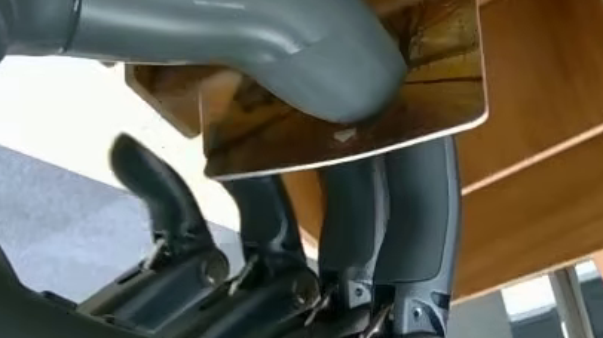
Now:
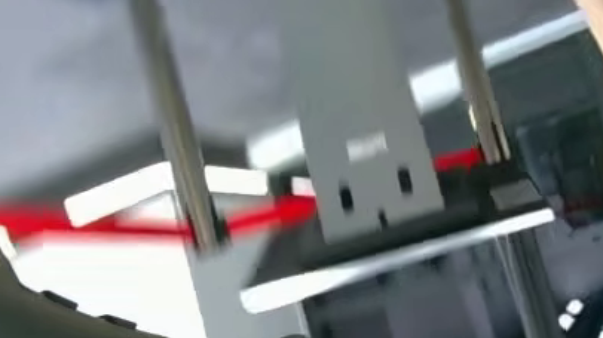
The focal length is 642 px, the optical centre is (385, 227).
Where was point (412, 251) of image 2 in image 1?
out of view
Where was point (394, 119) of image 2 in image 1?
out of view
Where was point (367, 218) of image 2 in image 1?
out of view
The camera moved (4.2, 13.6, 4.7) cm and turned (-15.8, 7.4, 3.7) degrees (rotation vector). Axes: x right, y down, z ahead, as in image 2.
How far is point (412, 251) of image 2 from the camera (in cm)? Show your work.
In image 1: out of view, so can't triangulate
Depth by eye ≈ 94.7 cm
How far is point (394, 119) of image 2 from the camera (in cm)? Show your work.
In image 1: out of view, so can't triangulate
Depth by eye ≈ 102.7 cm
